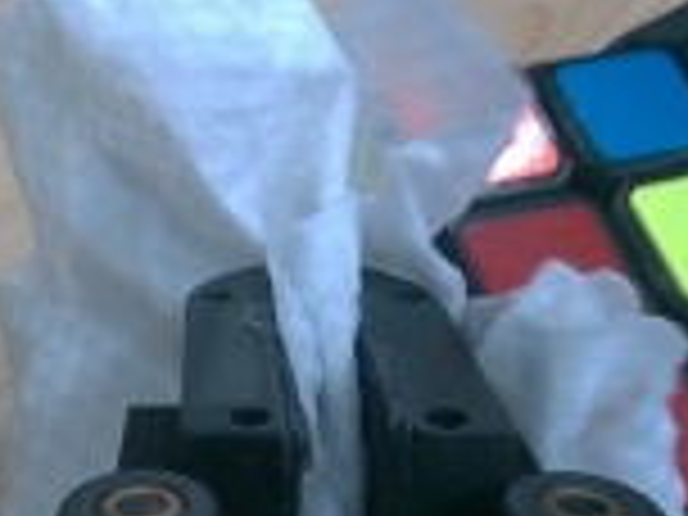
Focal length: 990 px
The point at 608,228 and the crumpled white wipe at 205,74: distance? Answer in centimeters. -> approx. 5 cm
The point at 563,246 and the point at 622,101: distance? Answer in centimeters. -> approx. 2 cm
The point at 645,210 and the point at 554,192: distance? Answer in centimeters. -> approx. 1 cm
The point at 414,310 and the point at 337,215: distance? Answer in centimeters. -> approx. 1 cm
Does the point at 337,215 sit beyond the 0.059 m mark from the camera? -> yes
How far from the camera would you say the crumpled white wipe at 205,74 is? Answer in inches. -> approx. 4 in
